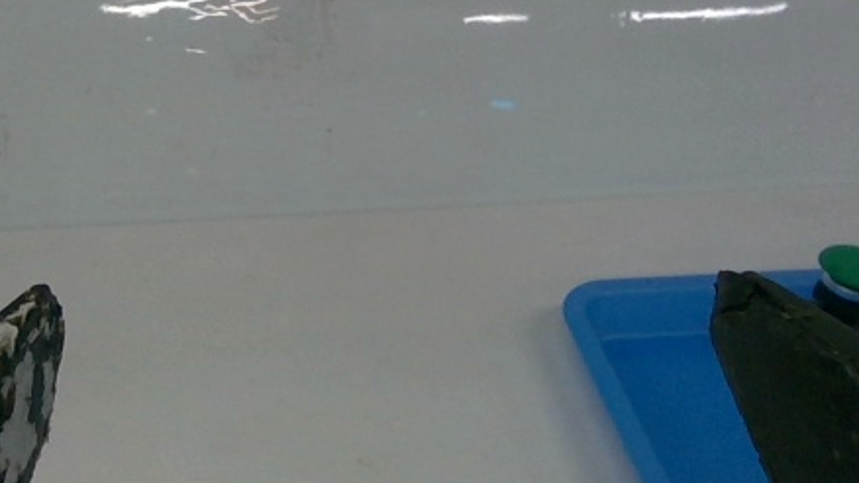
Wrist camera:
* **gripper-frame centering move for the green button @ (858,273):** right: 0.282 m and down: 0.215 m
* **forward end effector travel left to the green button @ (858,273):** 0.259 m
